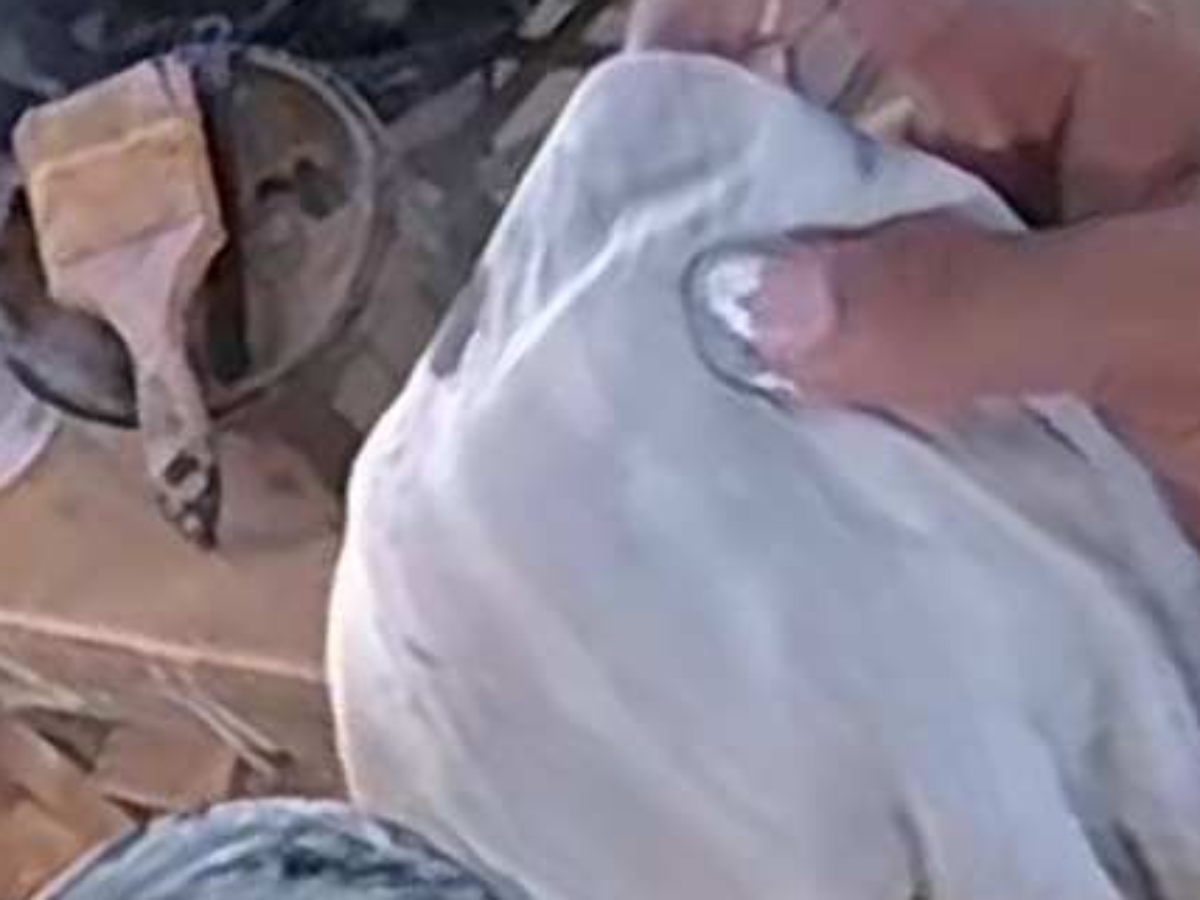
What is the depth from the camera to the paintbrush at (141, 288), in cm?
78.9
